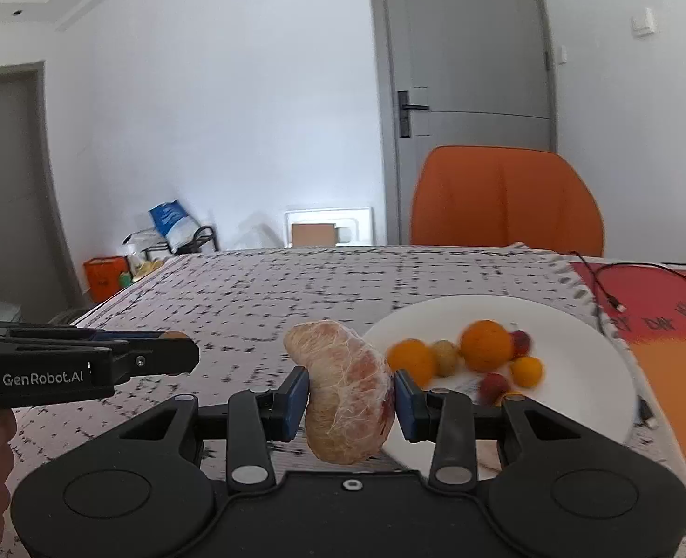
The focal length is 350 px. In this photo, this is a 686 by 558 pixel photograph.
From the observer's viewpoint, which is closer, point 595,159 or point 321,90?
point 595,159

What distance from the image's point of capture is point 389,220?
1.746 m

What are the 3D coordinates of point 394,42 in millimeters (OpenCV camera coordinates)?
(236, -1138, 1378)

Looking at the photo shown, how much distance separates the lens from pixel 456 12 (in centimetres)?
125.2

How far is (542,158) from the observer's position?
2.333 feet

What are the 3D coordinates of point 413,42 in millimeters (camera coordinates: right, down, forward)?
(326, -1138, 1361)

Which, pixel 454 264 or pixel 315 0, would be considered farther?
pixel 315 0

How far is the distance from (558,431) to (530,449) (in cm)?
1.6

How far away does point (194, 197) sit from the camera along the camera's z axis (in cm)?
192.5

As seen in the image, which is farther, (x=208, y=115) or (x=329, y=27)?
(x=208, y=115)

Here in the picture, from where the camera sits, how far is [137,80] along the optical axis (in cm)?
165.6

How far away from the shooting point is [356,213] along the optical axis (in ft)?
5.768

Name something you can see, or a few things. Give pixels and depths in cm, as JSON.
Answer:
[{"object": "peeled pomelo segment", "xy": [345, 394], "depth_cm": 12.6}, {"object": "white plate", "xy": [576, 380], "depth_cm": 20.8}]

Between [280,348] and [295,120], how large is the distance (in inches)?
63.14

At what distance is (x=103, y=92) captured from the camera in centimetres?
170.7

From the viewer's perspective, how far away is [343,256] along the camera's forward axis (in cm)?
53.0

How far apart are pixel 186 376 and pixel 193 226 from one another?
1.822m

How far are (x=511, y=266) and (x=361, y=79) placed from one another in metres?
1.444
